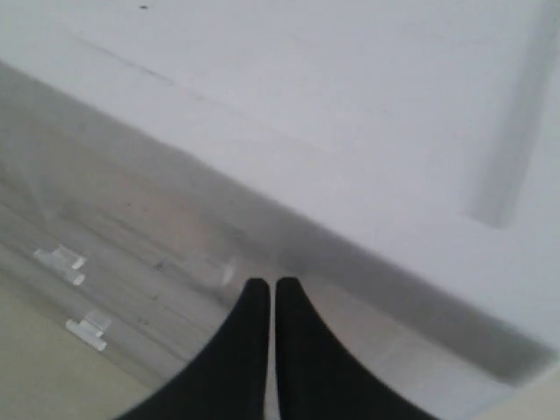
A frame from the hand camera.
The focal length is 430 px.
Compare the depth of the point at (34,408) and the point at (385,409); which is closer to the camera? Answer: The point at (385,409).
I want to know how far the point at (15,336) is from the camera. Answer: 0.302 metres.
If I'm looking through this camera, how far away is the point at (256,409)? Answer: 0.064 metres.
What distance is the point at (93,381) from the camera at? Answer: 0.287 metres.
